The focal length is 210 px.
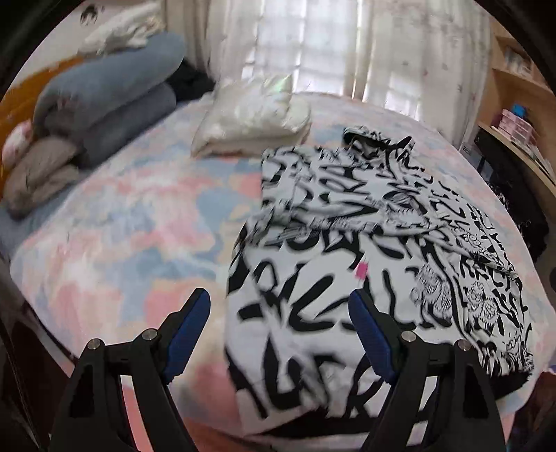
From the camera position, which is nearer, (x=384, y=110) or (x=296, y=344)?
(x=296, y=344)

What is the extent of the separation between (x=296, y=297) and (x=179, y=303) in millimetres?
143

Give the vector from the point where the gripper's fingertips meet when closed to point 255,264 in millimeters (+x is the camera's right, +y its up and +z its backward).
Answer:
(-27, -4, -154)

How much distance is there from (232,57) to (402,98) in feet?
4.044

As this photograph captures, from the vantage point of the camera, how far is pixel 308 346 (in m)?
0.189

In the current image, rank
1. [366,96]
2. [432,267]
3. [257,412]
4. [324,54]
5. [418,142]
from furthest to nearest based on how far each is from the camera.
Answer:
[366,96], [324,54], [418,142], [432,267], [257,412]

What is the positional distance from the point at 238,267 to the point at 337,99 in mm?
1277

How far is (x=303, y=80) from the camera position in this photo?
1.203 meters

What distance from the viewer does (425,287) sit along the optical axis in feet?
0.824

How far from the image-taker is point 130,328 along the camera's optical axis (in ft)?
0.654

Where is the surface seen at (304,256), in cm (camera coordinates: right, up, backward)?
(4.0, -3.0, -30.2)

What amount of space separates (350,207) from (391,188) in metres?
0.149

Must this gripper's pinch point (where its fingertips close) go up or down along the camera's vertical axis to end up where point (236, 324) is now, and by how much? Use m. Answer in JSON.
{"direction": "down", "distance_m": 0.053}

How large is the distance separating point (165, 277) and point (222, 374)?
0.148m

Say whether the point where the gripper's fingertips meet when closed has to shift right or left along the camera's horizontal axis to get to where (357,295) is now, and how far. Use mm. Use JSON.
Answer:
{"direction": "right", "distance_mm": 43}

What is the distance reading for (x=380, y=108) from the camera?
1.088 metres

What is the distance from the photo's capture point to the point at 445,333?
19.1cm

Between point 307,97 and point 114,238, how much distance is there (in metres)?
1.183

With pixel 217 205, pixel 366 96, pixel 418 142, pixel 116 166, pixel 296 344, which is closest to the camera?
pixel 296 344

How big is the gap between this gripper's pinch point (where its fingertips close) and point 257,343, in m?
0.087

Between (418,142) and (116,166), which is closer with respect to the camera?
(116,166)

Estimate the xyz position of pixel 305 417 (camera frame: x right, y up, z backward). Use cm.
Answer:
(2.5, -15.7, -13.4)

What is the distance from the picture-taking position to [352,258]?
0.303 metres

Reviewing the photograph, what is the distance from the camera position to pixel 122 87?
1.473 ft

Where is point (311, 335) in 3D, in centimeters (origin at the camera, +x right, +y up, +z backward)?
(3.6, -10.1, -19.8)

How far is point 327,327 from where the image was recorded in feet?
0.669

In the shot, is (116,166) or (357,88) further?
(357,88)
